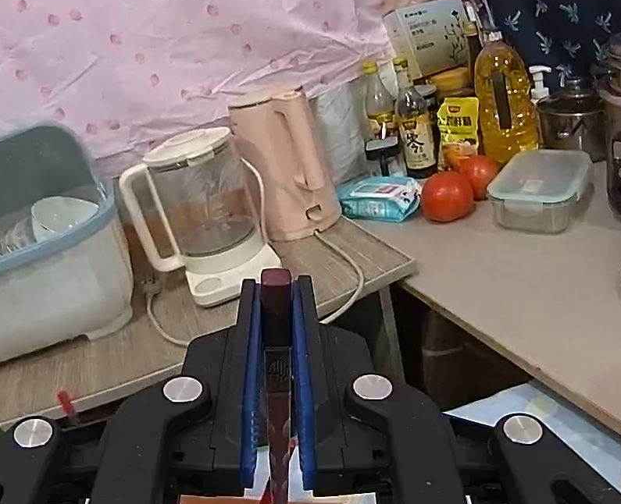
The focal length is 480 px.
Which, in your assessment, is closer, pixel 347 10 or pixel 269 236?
pixel 269 236

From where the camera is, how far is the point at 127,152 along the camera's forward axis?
0.834m

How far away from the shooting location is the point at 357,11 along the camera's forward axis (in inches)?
38.27

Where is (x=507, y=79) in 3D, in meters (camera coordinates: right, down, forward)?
(0.351, -0.290, 0.764)

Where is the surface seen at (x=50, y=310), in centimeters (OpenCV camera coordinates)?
(-36.1, 9.3, 61.0)

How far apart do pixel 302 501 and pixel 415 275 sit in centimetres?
44.9

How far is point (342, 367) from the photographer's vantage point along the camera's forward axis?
92 mm

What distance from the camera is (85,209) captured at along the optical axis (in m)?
0.730

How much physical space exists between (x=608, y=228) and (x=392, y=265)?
340mm

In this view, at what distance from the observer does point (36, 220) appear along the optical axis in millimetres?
676

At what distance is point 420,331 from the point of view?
88.5cm

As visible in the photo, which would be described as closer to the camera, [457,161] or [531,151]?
[531,151]

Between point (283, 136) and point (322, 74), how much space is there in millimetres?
303

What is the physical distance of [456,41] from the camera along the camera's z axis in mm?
1041

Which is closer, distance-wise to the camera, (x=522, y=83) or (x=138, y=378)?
(x=138, y=378)

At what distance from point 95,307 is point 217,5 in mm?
579

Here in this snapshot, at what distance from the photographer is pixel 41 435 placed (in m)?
0.065

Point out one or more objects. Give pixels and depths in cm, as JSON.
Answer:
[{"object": "dark red chopstick", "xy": [277, 401], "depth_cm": 12.0}, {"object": "blue spotted tablecloth", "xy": [612, 448], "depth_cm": 37.6}]
